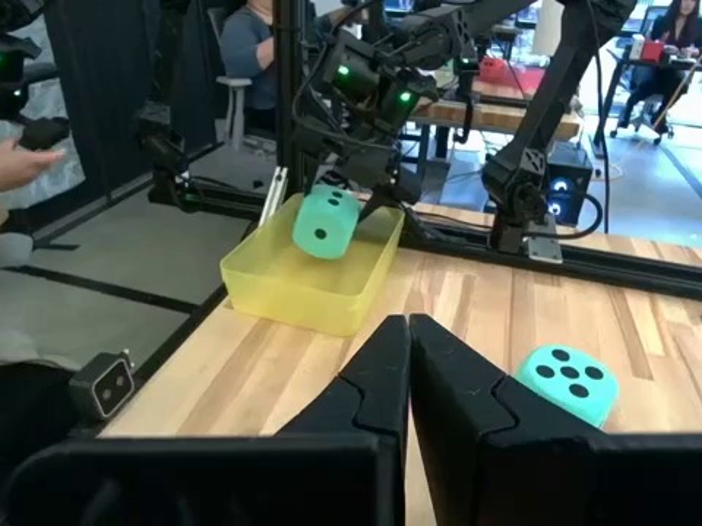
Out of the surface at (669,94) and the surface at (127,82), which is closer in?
the surface at (127,82)
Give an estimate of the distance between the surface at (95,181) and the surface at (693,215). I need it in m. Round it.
3.7 meters
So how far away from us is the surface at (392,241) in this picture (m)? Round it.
0.7 meters
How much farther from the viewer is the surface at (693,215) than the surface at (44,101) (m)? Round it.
0.4 meters
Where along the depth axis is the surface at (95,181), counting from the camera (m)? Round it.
2.9 meters
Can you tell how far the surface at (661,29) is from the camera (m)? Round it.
3.5 meters
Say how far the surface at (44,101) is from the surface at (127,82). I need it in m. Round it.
0.6 meters
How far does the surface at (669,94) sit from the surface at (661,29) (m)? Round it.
0.5 meters
